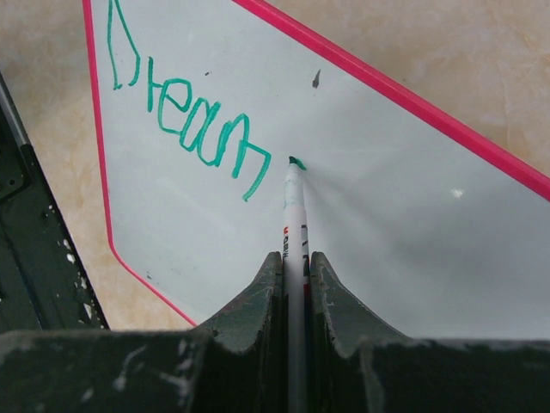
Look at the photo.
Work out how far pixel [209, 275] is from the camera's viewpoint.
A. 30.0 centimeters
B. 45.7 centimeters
A. 30.0 centimeters
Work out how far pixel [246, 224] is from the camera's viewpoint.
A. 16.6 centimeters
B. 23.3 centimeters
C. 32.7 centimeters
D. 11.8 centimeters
B. 23.3 centimeters
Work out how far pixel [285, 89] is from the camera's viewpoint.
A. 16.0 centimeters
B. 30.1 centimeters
A. 16.0 centimeters
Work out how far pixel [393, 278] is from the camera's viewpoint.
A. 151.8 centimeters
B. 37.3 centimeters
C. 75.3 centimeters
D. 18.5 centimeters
D. 18.5 centimeters
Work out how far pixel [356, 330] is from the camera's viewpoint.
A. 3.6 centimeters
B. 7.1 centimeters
B. 7.1 centimeters
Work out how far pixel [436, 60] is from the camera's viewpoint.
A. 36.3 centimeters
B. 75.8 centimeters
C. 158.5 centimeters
A. 36.3 centimeters
